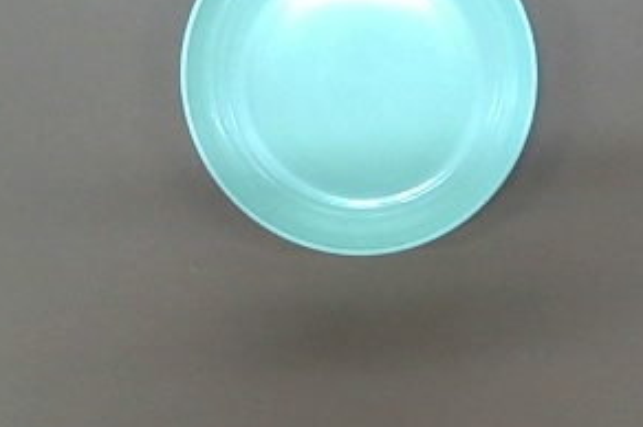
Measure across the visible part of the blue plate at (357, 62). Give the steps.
True size: about 19.6 cm
Edges: (181, 75), (536, 75)
Size in pixels = 536 - 181 = 355 px
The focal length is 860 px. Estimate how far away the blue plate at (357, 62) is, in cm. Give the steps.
Distance = focal length * true size / size in pixels = 860 * 19.6 / 355 = 47.5 cm
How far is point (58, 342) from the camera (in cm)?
54.4
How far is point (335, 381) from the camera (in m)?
0.541
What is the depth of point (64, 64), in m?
0.502
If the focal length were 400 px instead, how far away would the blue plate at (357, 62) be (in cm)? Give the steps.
Distance = focal length * true size / size in pixels = 400 * 19.6 / 355 = 22.1 cm
